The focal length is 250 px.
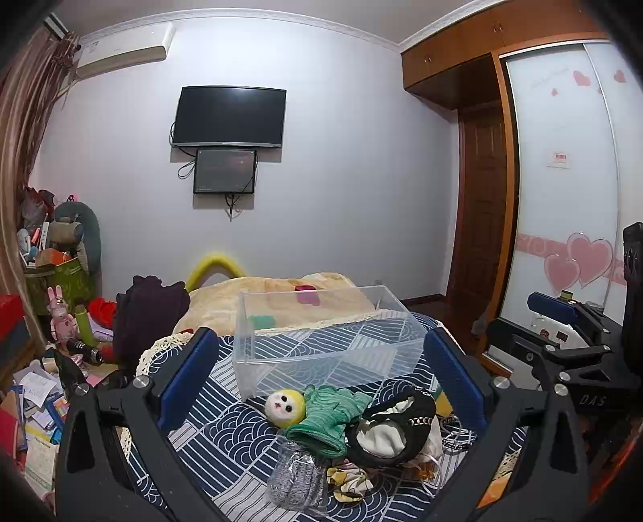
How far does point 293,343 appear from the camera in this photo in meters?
0.385

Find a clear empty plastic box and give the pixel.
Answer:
(326, 341)

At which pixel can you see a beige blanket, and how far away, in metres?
(281, 293), 0.400 metres

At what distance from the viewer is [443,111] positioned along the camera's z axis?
195.4cm

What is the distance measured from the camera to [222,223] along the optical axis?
1.524 metres

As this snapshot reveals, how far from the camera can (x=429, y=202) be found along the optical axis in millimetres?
2099

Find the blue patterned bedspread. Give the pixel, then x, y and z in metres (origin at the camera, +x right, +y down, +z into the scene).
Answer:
(225, 442), at (-0.109, 0.206, 0.206)

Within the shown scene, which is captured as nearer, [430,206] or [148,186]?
[148,186]

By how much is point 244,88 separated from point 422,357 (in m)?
1.725

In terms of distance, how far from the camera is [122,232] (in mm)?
1262

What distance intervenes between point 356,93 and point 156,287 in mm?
1879

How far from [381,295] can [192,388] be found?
1.299 feet

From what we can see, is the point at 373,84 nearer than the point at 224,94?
No

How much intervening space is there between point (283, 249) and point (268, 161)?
621 mm

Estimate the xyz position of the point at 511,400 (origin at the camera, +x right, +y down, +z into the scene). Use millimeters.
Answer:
(61, 46, 52)

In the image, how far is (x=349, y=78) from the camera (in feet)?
5.156

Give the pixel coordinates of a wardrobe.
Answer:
[563, 181]

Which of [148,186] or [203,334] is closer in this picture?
[203,334]

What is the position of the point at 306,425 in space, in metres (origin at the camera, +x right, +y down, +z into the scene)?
(-0.014, 0.148, 0.184)

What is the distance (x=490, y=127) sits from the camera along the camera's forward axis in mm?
1609

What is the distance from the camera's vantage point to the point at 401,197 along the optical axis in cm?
197.4

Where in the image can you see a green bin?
(60,277)
